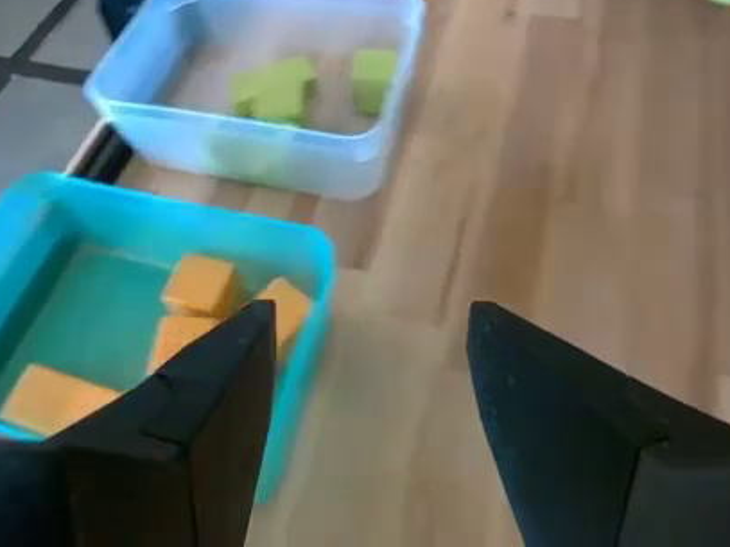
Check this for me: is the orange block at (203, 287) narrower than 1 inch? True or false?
false
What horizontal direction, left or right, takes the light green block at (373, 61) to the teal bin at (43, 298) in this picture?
left
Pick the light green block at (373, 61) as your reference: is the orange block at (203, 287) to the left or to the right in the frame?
left
